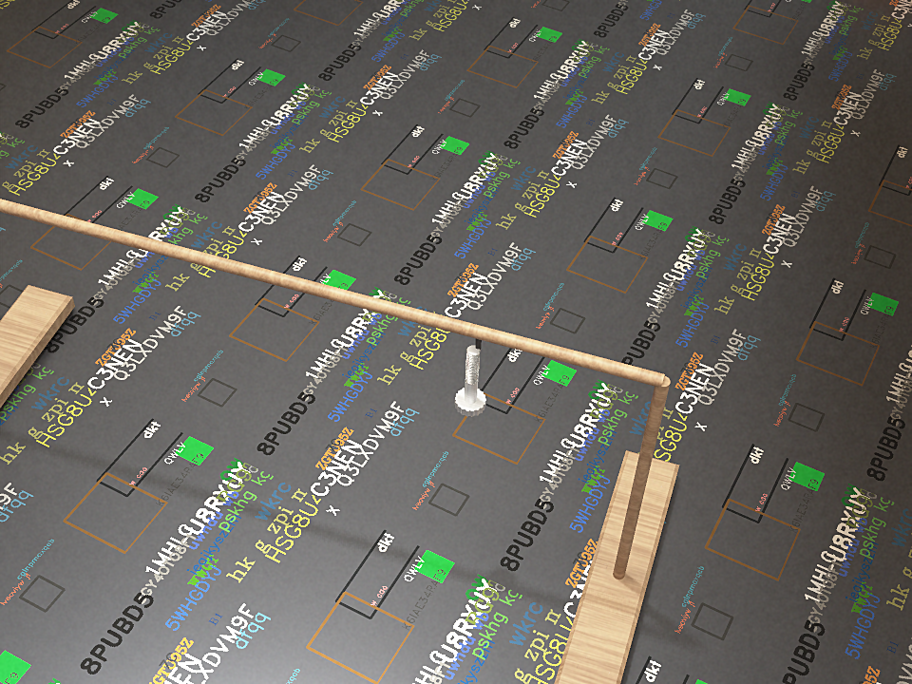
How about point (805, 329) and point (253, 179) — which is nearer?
point (805, 329)

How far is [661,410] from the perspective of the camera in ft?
1.839

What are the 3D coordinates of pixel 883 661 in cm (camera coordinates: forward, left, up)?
(64.8, -21.2, -15.9)

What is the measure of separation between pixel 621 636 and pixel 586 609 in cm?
2.2

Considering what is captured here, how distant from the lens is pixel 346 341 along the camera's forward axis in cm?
78.0

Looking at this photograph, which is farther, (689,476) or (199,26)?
(199,26)

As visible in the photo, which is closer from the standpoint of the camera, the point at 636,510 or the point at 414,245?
the point at 636,510

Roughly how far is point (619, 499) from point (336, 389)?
17.7 centimetres

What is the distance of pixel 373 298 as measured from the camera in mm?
573

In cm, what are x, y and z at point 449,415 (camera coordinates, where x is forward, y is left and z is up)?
(74.4, 0.4, -4.2)

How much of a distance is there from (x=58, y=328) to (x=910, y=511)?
0.498 metres

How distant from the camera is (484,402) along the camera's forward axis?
1.954 feet

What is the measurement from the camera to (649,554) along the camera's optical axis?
0.672 m

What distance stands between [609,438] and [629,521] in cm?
11.8

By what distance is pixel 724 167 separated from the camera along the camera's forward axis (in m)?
0.897

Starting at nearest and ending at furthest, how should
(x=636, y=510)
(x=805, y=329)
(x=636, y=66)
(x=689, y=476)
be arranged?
(x=636, y=510)
(x=689, y=476)
(x=805, y=329)
(x=636, y=66)

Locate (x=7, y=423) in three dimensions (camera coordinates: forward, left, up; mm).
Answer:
(731, 252, -46)

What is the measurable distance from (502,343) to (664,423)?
0.214 metres

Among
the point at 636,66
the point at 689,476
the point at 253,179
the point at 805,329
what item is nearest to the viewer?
the point at 689,476

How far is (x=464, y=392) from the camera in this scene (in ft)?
1.965

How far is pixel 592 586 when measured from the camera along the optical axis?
65.8 centimetres

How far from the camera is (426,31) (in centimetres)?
99.2

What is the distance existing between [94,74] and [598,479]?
1.606ft
